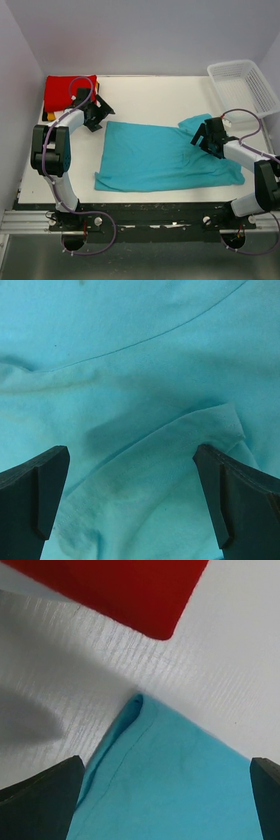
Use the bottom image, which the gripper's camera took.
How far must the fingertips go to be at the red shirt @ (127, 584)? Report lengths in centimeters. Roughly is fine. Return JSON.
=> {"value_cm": 10}
